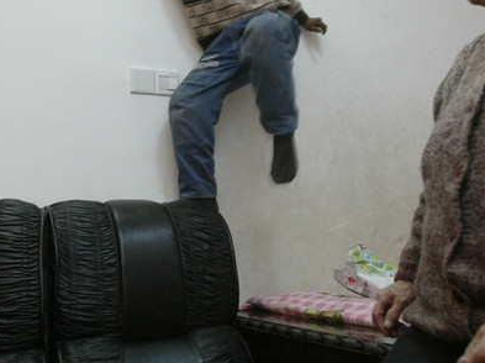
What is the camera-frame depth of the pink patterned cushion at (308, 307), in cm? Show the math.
Edges: (246, 301), (371, 313)
Real size across the view ≈ 34.8 cm
Size in pixels = √((371 − 246)² + (313 − 301)²) = 126 px
Focal length ≈ 620 px
Distance from the camera = focal length × real size / size in pixels = 620 × 34.8 / 126 = 171.2 cm
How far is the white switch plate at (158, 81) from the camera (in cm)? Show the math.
Edges: (128, 79), (180, 83)
Real size across the view ≈ 17.9 cm
Size in pixels = √((180 − 128)² + (83 − 79)²) = 52 px
Distance from the camera = focal length × real size / size in pixels = 620 × 17.9 / 52 = 213.4 cm
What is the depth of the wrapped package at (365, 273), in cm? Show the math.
Edges: (347, 252), (392, 283)
Real size across the view ≈ 17.1 cm
Size in pixels = √((392 − 347)² + (283 − 252)²) = 55 px
Distance from the camera = focal length × real size / size in pixels = 620 × 17.1 / 55 = 192.8 cm
